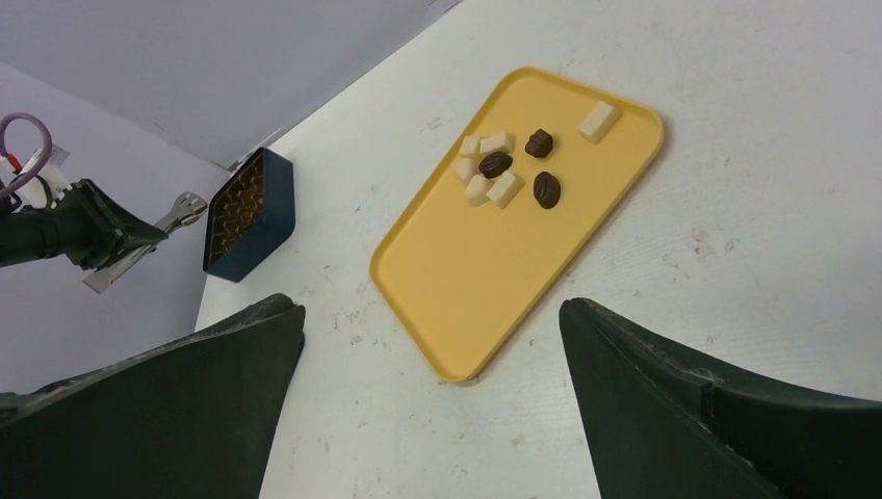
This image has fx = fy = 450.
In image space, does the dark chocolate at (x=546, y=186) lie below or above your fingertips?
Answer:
above
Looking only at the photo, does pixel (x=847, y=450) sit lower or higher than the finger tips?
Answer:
lower
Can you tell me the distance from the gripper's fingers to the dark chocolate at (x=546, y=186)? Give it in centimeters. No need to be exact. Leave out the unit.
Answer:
30
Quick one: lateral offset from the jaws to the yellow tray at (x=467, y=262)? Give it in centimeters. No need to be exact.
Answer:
right 3
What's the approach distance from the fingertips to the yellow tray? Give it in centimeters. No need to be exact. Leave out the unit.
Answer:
21
